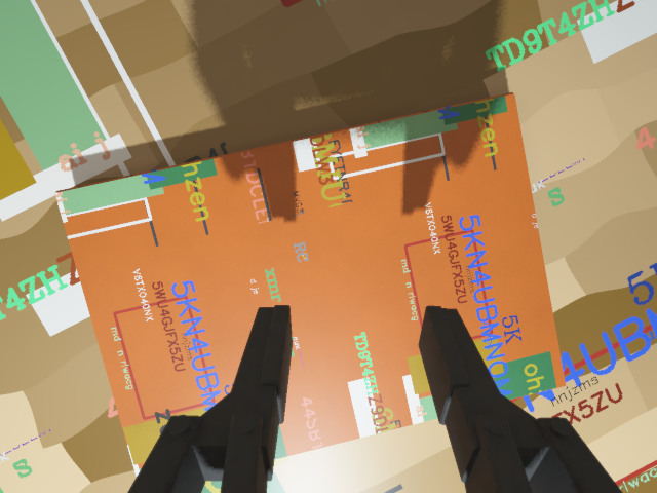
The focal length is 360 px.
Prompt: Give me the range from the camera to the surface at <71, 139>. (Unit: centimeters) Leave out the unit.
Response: 17.3

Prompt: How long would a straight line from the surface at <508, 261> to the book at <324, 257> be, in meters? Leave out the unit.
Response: 0.089

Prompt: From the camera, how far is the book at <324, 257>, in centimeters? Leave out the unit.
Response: 16.9

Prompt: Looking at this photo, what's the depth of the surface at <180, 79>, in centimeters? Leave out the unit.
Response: 17.4

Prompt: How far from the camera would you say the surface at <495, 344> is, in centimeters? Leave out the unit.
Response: 17.7

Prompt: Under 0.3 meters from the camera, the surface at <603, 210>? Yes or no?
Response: yes

